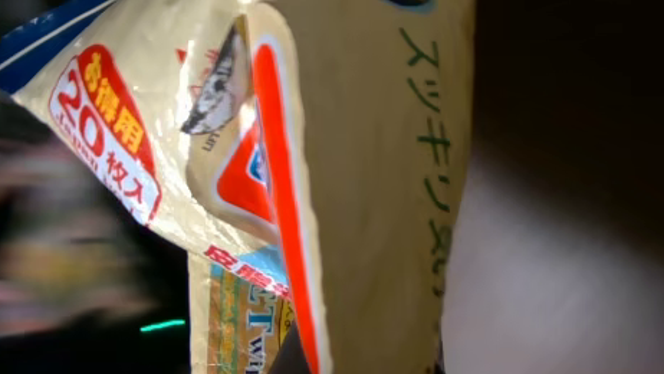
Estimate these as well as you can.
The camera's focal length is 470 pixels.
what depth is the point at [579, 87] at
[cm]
11.5 centimeters
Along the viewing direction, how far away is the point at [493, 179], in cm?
14.1 centimeters
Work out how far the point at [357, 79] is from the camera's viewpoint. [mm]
75 millimeters
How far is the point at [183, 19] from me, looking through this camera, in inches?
3.6 inches
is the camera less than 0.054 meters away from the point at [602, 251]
no
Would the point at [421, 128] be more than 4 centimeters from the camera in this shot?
yes
